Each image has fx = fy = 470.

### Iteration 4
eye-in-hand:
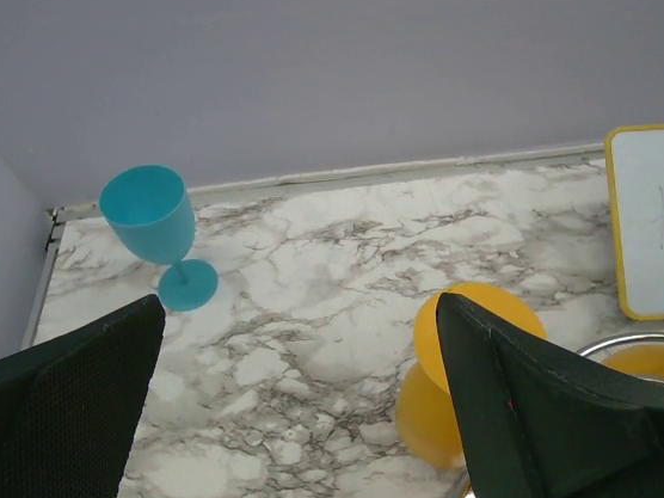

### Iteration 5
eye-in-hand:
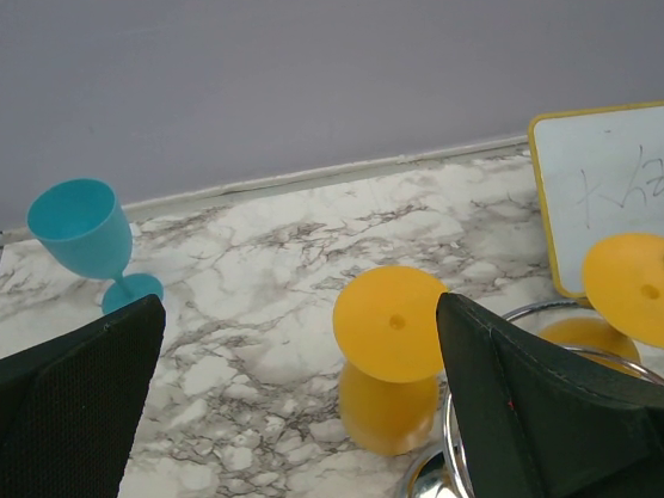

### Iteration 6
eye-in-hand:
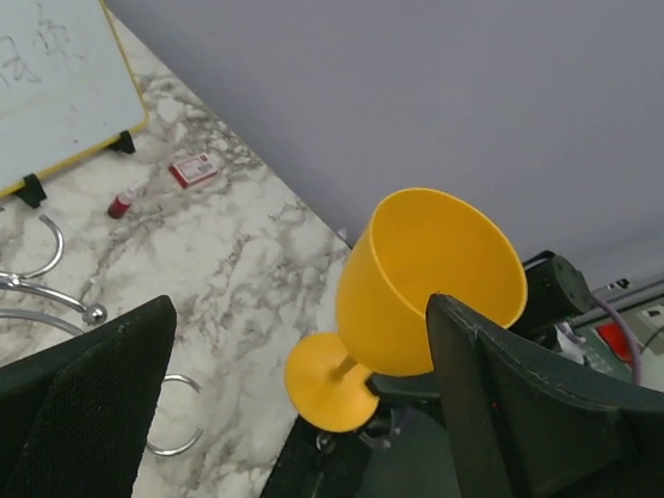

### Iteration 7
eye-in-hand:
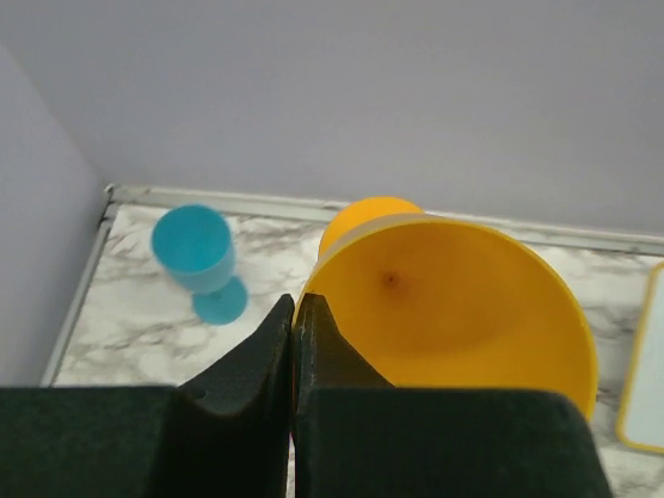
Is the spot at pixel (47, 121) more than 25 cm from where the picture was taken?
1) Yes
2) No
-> 1
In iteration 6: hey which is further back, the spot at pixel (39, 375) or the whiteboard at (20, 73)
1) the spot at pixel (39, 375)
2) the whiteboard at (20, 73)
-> 2
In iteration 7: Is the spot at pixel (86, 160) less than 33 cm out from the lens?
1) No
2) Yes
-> 1
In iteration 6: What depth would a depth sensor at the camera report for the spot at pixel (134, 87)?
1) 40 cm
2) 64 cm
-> 2
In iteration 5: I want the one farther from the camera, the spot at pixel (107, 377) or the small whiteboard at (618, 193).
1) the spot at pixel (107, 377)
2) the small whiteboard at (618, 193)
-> 2
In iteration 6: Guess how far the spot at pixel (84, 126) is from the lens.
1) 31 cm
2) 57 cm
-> 2
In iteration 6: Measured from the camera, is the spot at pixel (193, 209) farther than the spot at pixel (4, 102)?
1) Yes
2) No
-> 1
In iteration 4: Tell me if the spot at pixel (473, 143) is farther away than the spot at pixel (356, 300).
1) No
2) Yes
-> 2
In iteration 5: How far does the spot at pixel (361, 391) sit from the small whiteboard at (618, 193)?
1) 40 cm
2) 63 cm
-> 1
